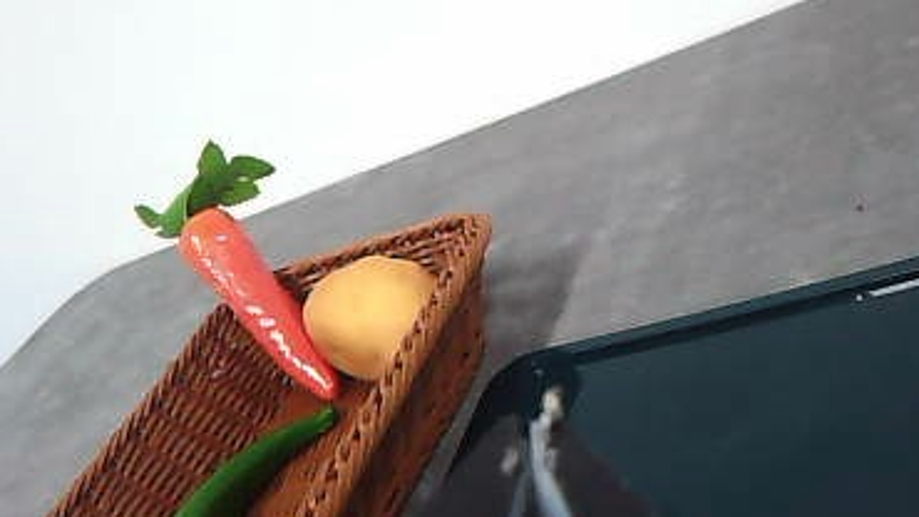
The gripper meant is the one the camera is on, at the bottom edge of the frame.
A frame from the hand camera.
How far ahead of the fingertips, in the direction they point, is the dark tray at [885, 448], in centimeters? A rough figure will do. 23 centimeters
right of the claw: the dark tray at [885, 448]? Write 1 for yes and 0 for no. 1
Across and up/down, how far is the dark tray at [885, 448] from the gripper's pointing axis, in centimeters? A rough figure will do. 12 centimeters to the right; 14 centimeters down
